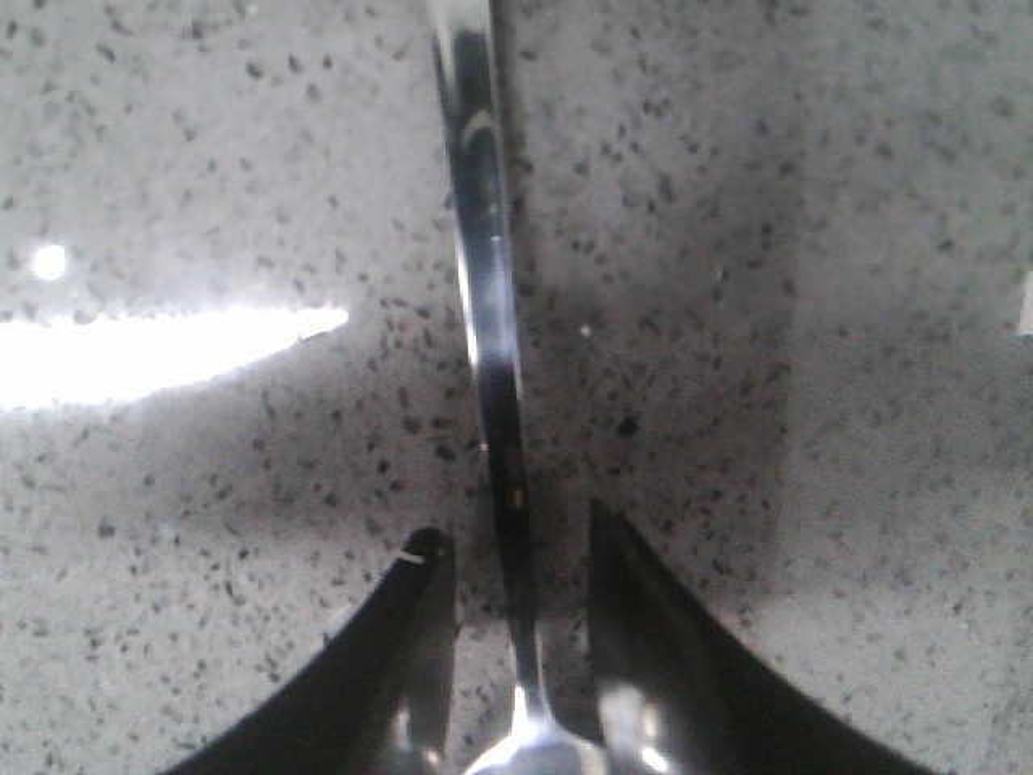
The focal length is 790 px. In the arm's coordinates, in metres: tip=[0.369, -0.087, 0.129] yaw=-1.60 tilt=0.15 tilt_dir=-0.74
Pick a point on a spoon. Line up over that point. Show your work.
Spoon: pixel (536, 746)
Going straight down, the gripper lands at: (520, 537)
Gap right in the picture ≈ 0.001 m
Gap up in the picture ≈ -0.039 m
Picture right, in the arm's axes = (cos(yaw), sin(yaw)) = (cos(-1.60), sin(-1.60)) = (-0.029, -1.000)
Picture up, in the arm's axes = (-sin(yaw), cos(yaw)) = (1.000, -0.029)
Move = gap right × picture right + gap up × picture up = 0.001 × (-0.029, -1.000) + (-0.039) × (1.000, -0.029) = (-0.039, 0.000) m
Goal = tip + move = (0.369, -0.087) + (-0.039, 0.000) = (0.330, -0.087) m
Length of the move = √((-0.039)² + 0.000²) = 0.039 m
Lined up before moving (within 0.02 m)? 0.039 ≥ 0.02, so no
